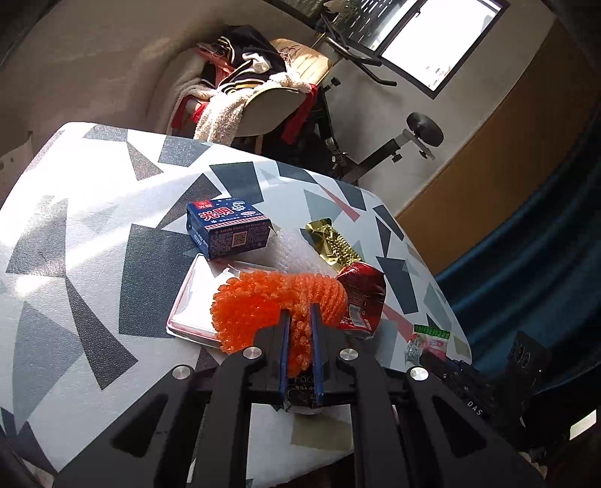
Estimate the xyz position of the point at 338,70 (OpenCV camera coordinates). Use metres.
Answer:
(0.255, -1.169, 1.155)

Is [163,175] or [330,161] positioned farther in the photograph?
[330,161]

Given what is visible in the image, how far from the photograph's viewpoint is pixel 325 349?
0.08m

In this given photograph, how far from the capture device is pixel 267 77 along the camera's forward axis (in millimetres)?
712

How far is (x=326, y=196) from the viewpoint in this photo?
542mm

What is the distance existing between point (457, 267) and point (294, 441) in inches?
31.08

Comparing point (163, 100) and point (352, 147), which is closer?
point (163, 100)

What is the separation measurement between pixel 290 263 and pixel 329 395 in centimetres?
23.6

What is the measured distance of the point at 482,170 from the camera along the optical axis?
557 millimetres

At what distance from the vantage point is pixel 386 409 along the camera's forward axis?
0.05 m

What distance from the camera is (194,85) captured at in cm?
69.0

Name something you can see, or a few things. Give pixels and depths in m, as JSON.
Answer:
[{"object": "fleecy blanket", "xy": [222, 112], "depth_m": 0.636}]

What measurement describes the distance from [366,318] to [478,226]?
2.150 feet

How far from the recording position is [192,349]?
0.21m

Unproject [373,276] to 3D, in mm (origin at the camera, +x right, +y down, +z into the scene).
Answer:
(99, 36, 294)

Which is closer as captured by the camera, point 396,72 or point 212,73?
point 212,73

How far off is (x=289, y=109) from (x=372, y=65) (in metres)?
0.42

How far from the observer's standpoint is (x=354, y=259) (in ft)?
1.20
